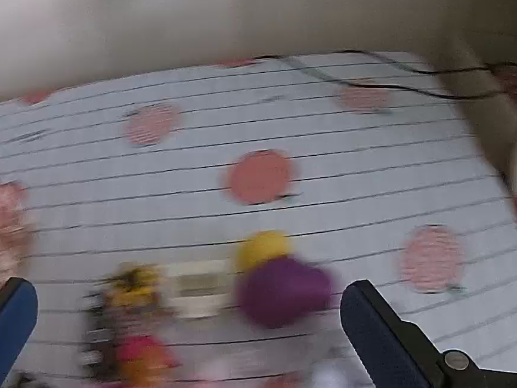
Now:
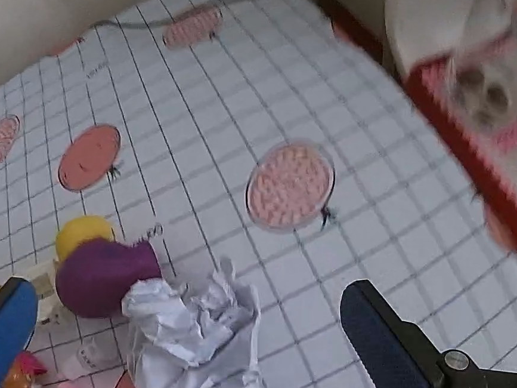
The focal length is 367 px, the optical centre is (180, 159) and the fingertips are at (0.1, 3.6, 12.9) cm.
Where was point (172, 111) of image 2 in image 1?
[343, 164]
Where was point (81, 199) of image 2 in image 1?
[251, 212]
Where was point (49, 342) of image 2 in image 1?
[196, 339]
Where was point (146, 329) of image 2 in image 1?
[340, 345]
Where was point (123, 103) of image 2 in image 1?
[297, 140]
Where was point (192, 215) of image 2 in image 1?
[354, 259]
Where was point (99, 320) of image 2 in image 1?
[259, 330]
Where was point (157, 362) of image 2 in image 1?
[334, 374]
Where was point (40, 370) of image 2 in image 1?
[174, 365]
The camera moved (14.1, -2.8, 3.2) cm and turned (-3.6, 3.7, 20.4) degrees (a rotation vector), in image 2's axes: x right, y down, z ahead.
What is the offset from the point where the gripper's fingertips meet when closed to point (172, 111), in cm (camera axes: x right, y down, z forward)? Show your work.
Same point in image 1: (343, 164)
Lens distortion: too large to triangulate
Estimated depth ≈ 33.4 cm
Right of the camera = (x - centre x) × depth / focal length = (172 - 180) × 33.4 / 367 = -0.7 cm
Down from the camera = (y - centre y) × depth / focal length = (111 - 159) × 33.4 / 367 = -4.4 cm
From the fingertips = (right, down, depth) - fingertips = (-0.7, -4.4, 33.4) - (0.1, 3.6, 12.9) = (-0.8, -8.0, 20.5) cm
Between the fingers? no
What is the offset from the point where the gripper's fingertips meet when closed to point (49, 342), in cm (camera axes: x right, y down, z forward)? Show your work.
Same point in image 1: (196, 339)
Lens distortion: too large to triangulate
Estimated depth ≈ 26.6 cm
Right of the camera ≈ -11.0 cm
Down from the camera ≈ 15.4 cm
From the fingertips = (right, down, depth) - fingertips = (-11.0, 15.4, 26.6) - (0.1, 3.6, 12.9) = (-11.1, 11.8, 13.7) cm
Between the fingers? no
